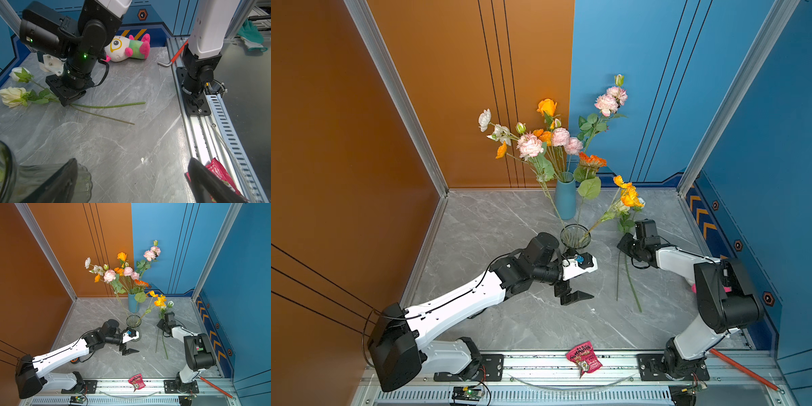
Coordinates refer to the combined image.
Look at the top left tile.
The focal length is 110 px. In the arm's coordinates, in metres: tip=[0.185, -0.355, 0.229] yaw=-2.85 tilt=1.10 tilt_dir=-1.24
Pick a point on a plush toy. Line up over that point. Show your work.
Plush toy: at (129, 47)
Spot straight below the gripper: (140, 180)
Gap right in the image ~ -0.021 m
Gap up in the image ~ 0.413 m
Image right, in the arm's axes = (cos(yaw), sin(yaw)) = (cos(-2.85), sin(-2.85)) = (-0.958, -0.287)
Image up, in the arm's axes = (-sin(yaw), cos(yaw)) = (0.287, -0.958)
Move = gap right * image right + gap up * image up = -0.021 * (-0.958, -0.287) + 0.413 * (0.287, -0.958) = (0.139, -0.390) m
Goal = tip + move = (0.185, -0.355) + (0.139, -0.390) = (0.324, -0.745) m
Distance to move = sqrt(0.139**2 + (-0.390)**2) = 0.414 m
Already lined up (within 0.02 m)? 0.414 >= 0.02, so no
